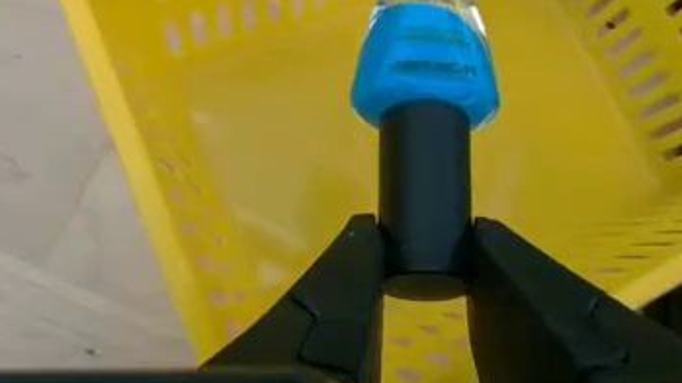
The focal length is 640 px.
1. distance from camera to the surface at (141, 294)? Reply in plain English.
The surface at (141, 294) is at a depth of 161 millimeters.
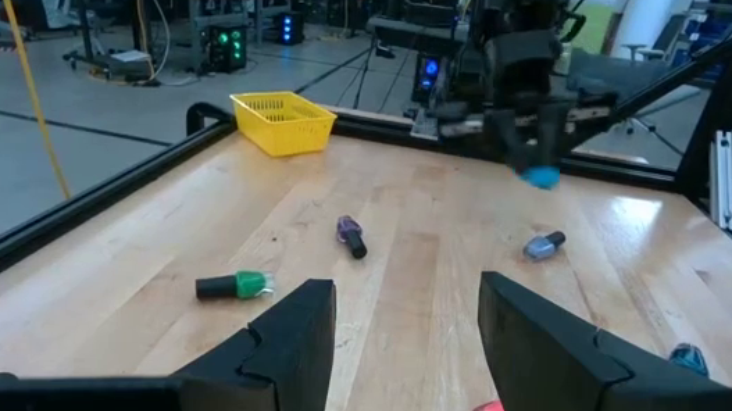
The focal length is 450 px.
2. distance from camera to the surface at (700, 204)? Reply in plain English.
The surface at (700, 204) is at a depth of 670 millimeters.
